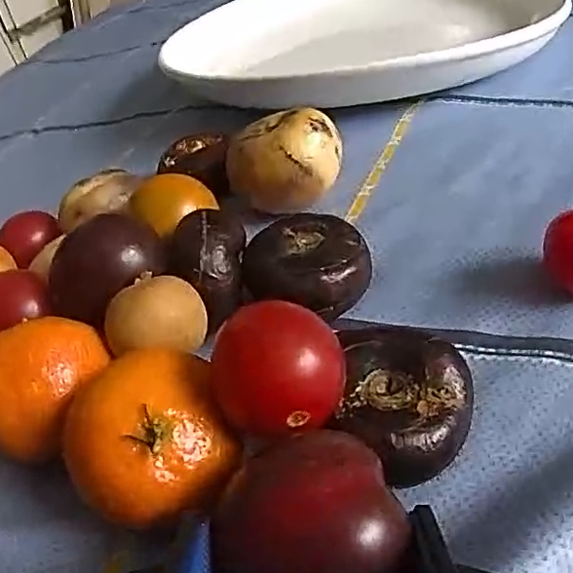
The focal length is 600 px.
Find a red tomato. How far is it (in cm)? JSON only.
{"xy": [279, 368], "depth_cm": 12.4}
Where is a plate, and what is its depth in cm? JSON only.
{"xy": [387, 29], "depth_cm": 36.1}
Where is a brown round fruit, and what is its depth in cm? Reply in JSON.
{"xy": [111, 249], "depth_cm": 17.2}
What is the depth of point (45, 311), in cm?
18.1
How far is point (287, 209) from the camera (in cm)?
22.5
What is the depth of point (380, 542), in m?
0.108
